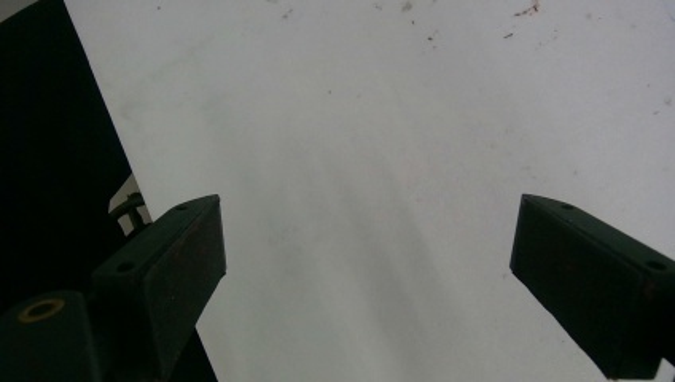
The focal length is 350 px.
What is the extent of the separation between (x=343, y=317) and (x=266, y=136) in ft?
0.36

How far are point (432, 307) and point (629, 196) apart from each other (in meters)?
0.12

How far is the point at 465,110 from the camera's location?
18.7 cm

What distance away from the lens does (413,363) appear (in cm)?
18.4

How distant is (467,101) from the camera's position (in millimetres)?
188

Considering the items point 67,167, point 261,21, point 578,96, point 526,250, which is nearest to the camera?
point 526,250

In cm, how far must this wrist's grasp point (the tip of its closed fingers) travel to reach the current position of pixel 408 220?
8.2

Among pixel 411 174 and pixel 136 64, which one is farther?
pixel 136 64

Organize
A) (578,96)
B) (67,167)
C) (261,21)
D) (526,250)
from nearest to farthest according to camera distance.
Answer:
(526,250) < (578,96) < (261,21) < (67,167)

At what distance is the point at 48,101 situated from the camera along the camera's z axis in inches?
12.82

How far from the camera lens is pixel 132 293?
0.06 meters

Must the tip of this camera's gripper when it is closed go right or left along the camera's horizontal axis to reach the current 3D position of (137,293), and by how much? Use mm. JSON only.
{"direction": "left", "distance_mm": 44}

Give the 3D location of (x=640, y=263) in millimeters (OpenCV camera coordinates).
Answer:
(57, 14, 64)

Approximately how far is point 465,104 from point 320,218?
101mm

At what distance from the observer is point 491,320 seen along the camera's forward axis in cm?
18.1

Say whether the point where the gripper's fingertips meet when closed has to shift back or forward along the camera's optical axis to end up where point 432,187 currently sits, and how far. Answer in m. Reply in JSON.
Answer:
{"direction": "forward", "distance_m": 0.075}

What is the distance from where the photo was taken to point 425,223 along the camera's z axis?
0.613 feet

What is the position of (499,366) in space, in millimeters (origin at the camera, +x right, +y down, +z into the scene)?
(85, 92, 179)

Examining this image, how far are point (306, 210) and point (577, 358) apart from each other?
0.16 metres

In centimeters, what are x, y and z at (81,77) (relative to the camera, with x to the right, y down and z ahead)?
(-25.4, -11.3, 34.1)

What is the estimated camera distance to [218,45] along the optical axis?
0.20m

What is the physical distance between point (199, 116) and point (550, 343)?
0.23 m

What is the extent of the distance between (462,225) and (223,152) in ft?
0.46

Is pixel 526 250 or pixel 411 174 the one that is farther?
pixel 411 174

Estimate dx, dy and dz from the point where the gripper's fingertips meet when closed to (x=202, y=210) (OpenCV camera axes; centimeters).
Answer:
(-4.3, -0.1, -2.3)

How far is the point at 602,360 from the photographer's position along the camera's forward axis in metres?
0.07

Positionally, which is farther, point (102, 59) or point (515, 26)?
point (102, 59)
